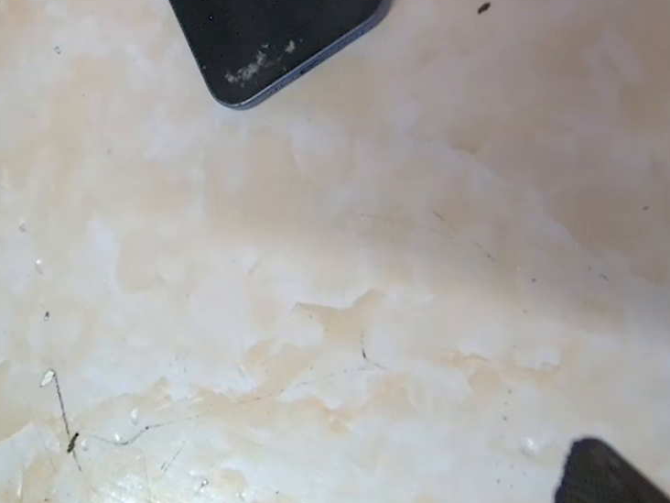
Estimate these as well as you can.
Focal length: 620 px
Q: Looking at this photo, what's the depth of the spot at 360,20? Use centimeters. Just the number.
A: 19.2
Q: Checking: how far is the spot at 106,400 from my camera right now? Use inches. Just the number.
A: 8.9
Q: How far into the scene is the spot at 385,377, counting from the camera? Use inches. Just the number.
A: 7.9
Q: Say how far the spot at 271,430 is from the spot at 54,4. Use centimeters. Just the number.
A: 17.8
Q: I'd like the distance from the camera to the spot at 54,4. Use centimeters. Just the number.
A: 23.3
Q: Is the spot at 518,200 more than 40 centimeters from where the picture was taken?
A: No.
